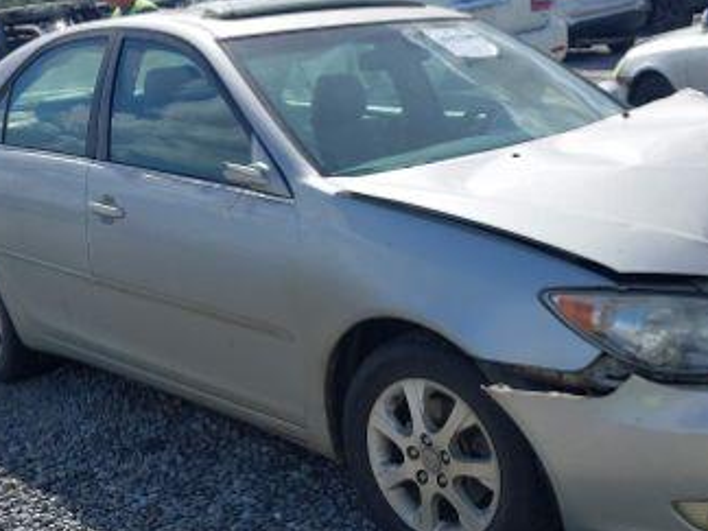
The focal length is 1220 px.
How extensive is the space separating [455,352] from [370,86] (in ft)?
4.15

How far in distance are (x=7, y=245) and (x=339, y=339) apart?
2.04 meters

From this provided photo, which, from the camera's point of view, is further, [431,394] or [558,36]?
[558,36]

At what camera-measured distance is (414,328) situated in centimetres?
330

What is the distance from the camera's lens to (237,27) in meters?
4.31

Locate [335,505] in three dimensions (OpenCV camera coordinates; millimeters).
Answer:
(-60, 776, 3903)

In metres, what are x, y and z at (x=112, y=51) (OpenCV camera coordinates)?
(-0.89, -0.79, 4.59)

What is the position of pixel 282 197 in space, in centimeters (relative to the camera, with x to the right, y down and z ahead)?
(-21, -20, 366)

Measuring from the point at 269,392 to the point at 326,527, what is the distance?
0.46 meters

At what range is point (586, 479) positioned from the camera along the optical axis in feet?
9.73

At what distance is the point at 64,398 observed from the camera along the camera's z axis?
5196mm

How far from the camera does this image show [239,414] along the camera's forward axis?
4009 mm

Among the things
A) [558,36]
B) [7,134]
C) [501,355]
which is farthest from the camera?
[558,36]

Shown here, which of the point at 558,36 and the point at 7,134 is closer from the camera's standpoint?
the point at 7,134

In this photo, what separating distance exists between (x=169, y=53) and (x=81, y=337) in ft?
3.75

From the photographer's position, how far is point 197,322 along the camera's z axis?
4.01 meters

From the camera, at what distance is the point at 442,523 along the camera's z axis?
11.1ft

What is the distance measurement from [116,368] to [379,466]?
57.9 inches

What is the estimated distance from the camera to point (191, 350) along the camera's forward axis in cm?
409

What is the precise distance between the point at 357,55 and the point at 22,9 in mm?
8029

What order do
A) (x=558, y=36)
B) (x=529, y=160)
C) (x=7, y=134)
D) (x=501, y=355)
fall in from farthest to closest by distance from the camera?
(x=558, y=36) → (x=7, y=134) → (x=529, y=160) → (x=501, y=355)

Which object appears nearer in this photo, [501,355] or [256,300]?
[501,355]

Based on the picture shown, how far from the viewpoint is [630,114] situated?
4374 millimetres
